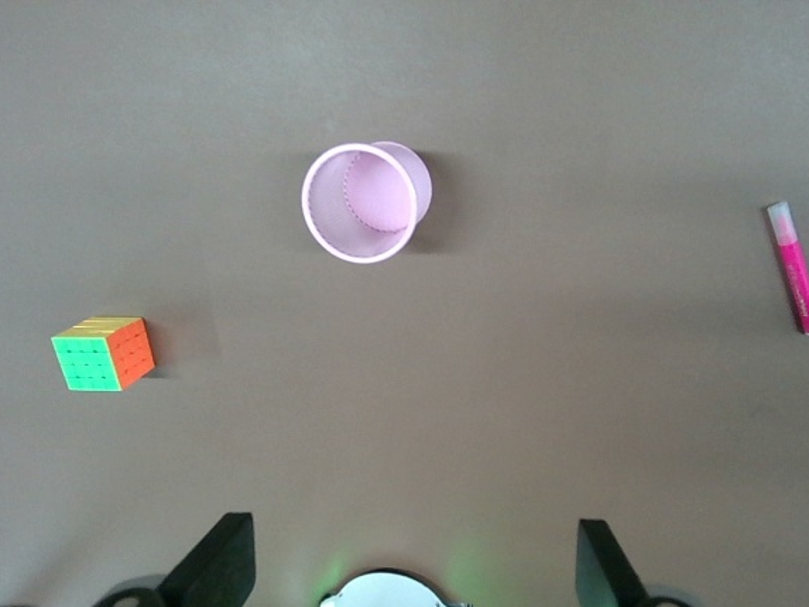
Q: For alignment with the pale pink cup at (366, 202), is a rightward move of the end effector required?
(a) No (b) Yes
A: a
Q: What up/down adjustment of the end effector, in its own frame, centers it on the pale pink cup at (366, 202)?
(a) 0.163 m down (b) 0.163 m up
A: b
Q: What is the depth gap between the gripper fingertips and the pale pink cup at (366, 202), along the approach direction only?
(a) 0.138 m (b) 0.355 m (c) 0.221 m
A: b
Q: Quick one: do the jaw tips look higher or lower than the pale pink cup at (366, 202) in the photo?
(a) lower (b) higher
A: a
